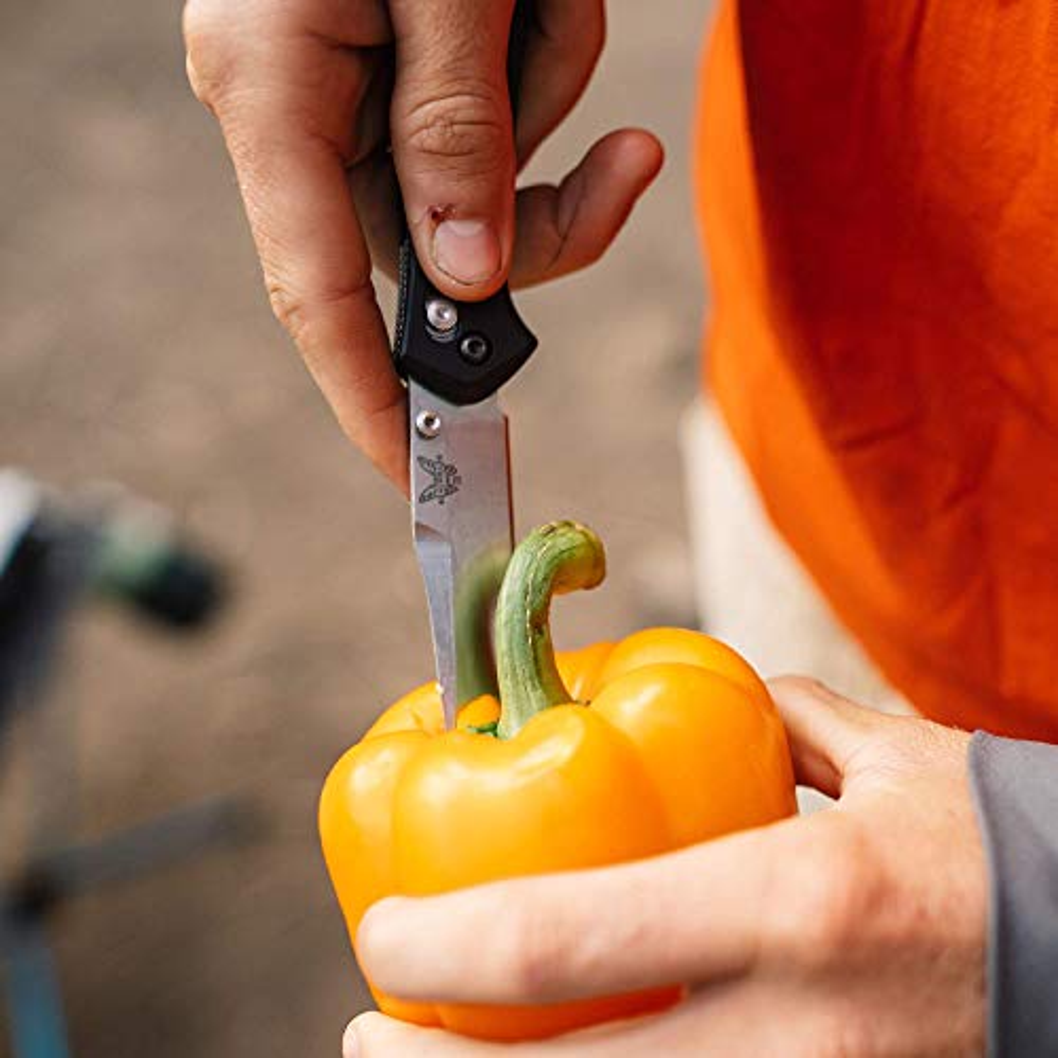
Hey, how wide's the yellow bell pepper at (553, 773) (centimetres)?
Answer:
7.9
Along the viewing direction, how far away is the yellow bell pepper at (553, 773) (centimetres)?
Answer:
37.8
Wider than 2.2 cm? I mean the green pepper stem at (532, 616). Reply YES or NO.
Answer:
NO.
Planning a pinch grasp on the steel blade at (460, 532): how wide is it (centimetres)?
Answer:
1.7
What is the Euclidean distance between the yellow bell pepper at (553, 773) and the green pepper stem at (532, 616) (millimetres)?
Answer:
39
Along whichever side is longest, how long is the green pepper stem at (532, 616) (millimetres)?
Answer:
40
